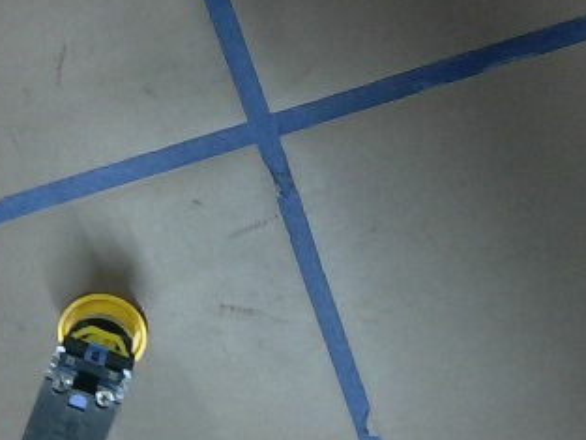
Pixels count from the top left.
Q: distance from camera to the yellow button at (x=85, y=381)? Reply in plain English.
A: Relative to the camera, the yellow button at (x=85, y=381) sits at a depth of 13.6 inches.
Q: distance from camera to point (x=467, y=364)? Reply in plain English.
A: Relative to the camera, point (x=467, y=364) sits at a depth of 15.3 inches.
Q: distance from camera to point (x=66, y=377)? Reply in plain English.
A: Relative to the camera, point (x=66, y=377) sits at a depth of 13.6 inches.
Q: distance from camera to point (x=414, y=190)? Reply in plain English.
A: Relative to the camera, point (x=414, y=190) sits at a depth of 14.2 inches.
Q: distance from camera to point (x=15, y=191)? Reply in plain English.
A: Relative to the camera, point (x=15, y=191) sits at a depth of 13.9 inches.
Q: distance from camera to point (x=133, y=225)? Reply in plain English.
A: Relative to the camera, point (x=133, y=225) sits at a depth of 14.2 inches.
